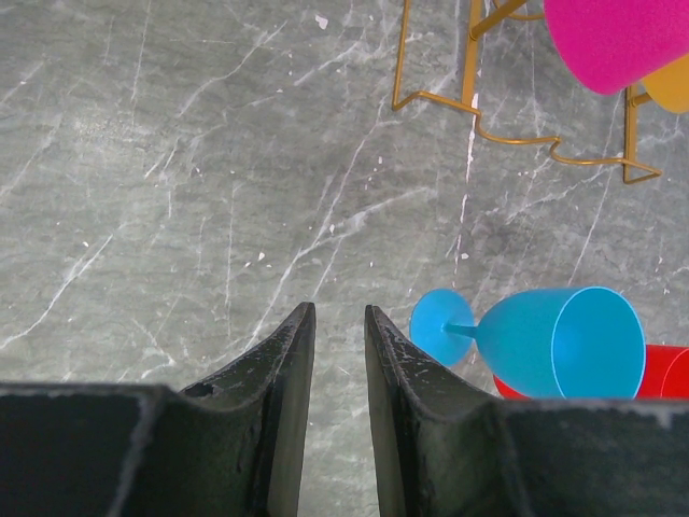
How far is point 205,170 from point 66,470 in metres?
0.32

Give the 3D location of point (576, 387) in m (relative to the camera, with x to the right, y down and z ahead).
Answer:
(0.165, 0.089, 0.296)

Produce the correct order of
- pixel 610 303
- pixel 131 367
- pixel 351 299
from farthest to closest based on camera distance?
pixel 351 299 > pixel 131 367 > pixel 610 303

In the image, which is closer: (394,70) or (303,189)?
(303,189)

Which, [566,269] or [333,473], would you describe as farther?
[566,269]

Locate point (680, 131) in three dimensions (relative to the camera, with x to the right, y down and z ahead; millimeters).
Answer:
(477, -183, 588)

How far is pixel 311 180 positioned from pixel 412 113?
0.426 feet

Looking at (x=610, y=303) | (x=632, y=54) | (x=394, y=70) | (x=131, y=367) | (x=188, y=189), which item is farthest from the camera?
(x=394, y=70)

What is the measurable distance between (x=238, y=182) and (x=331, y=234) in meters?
0.09

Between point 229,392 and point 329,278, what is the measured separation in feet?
0.97

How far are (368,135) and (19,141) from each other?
0.887 ft

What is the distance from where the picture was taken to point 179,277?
12.60 inches

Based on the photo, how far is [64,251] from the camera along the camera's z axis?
29.2cm

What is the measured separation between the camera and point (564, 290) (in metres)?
0.26

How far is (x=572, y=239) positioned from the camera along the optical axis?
488mm

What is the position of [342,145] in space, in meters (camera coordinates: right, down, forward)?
(-0.001, -0.104, 0.381)

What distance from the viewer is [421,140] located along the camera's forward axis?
41.5 centimetres

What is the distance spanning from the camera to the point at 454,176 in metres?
0.43

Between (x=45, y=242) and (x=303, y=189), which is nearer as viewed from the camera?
(x=45, y=242)

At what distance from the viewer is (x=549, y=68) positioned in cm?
49.3

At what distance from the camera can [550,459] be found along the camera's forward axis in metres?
0.04

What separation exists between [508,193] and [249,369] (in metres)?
0.43

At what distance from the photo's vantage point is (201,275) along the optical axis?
327mm
